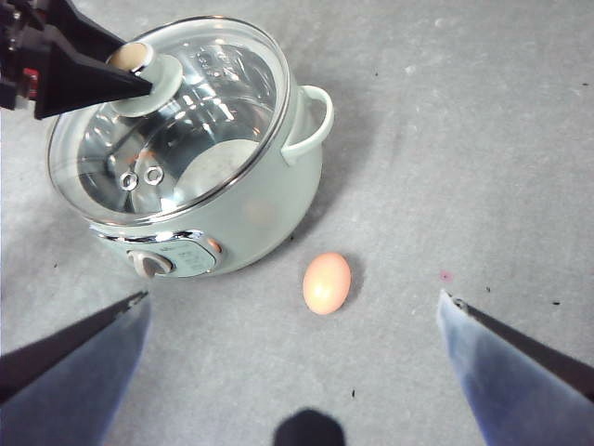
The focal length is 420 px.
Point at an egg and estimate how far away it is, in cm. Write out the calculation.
Position in the image: (327, 281)
Edges: (326, 253), (326, 313)
Size in pixels = 313 - 253 = 60 px
True size: about 5.6 cm
Depth = focal length * true size / size in pixels = 420 * 5.6 / 60 = 39.2 cm
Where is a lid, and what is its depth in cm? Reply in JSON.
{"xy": [165, 149], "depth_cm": 47.1}
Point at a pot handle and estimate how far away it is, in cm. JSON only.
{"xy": [291, 152], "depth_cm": 34.8}
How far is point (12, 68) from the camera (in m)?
0.26
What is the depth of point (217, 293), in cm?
43.6
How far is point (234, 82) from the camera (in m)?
0.44
